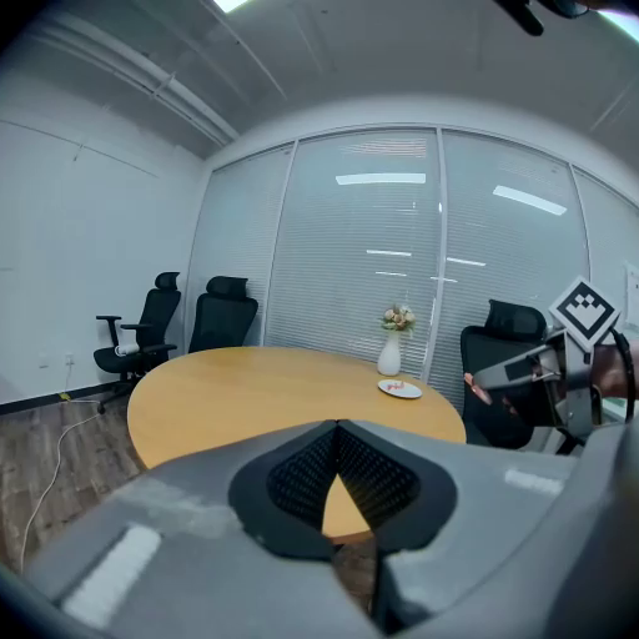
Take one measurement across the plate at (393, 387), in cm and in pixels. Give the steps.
Real size ≈ 15.4 cm
Edge pixels: (378, 382), (420, 394)
Apparent size = sqrt((420 - 378)^2 + (394 - 382)^2) = 44 px
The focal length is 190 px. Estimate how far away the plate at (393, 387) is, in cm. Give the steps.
Depth = focal length * real size / apparent size = 190 * 15.4 / 44 = 66.5 cm
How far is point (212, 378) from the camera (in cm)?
51.0
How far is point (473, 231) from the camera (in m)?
0.859
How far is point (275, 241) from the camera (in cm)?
126.9
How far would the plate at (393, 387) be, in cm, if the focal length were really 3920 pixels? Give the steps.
Depth = focal length * real size / apparent size = 3920 * 15.4 / 44 = 1372.0 cm
